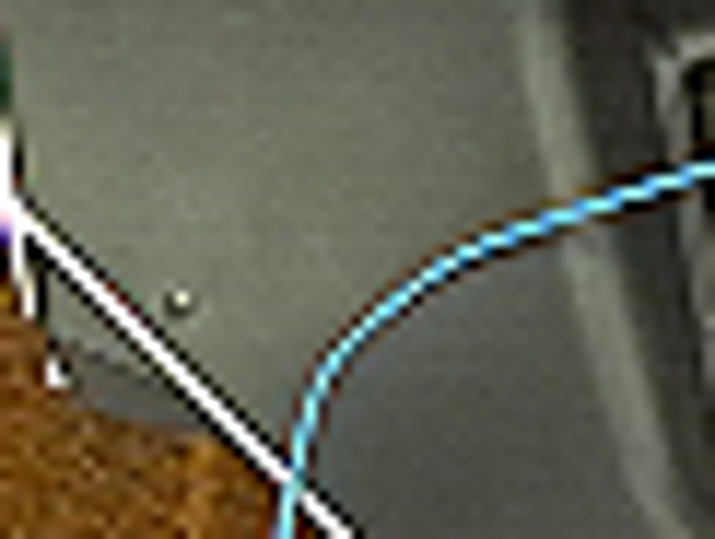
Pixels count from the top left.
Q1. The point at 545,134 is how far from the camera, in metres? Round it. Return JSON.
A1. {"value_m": 0.39}

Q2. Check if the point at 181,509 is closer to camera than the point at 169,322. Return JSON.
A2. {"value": false}

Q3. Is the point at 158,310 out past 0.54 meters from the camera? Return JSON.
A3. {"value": false}

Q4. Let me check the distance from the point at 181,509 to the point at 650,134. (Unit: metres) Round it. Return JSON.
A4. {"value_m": 0.43}

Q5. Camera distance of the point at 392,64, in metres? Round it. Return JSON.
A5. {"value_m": 0.39}

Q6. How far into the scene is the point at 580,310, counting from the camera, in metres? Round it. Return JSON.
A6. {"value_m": 0.38}

